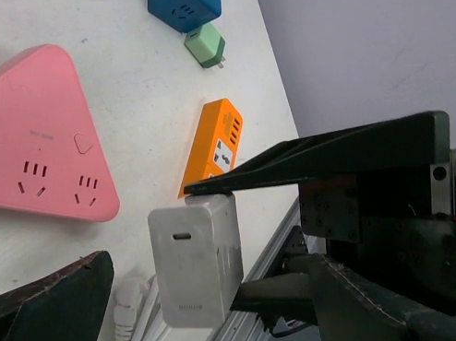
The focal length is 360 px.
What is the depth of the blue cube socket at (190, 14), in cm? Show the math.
Real size ≈ 7.5 cm
Edge pixels: (152, 14), (220, 14)
Apparent size = 220 - 152 = 68 px
Depth = focal length × real size / apparent size = 360 × 7.5 / 68 = 39.7 cm
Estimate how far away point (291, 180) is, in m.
0.173
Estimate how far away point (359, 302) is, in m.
0.093
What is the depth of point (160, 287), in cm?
16.1
